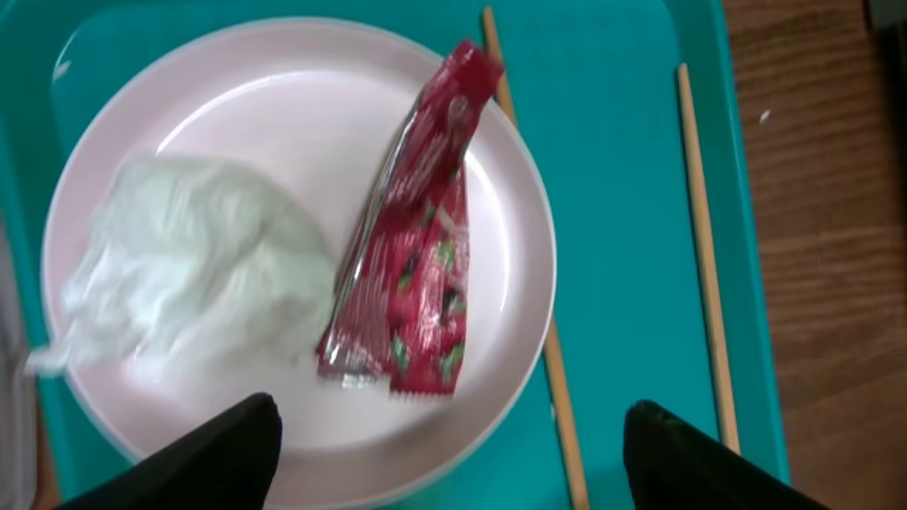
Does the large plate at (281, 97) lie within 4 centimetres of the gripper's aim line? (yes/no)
No.
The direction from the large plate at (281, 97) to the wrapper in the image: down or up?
Down.
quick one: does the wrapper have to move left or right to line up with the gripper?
Right.
